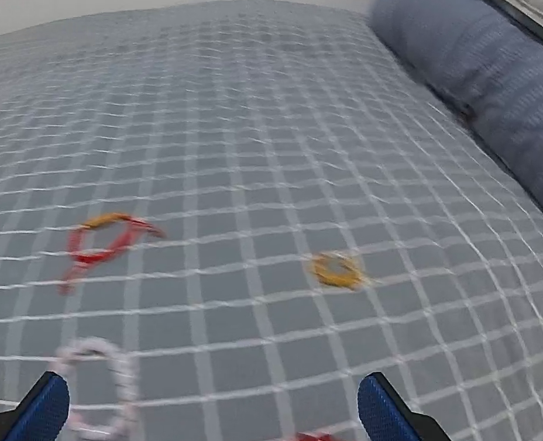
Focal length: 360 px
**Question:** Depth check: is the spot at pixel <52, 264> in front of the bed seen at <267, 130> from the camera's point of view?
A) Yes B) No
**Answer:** A

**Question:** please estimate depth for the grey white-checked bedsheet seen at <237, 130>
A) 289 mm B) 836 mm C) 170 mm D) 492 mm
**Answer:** D

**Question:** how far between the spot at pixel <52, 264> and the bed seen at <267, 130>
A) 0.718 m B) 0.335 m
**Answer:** B

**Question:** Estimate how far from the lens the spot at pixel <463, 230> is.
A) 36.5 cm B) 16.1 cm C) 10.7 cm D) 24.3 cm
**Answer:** A

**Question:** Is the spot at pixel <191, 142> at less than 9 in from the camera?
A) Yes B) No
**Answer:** B

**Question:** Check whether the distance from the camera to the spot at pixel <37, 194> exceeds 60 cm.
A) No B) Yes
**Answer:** A

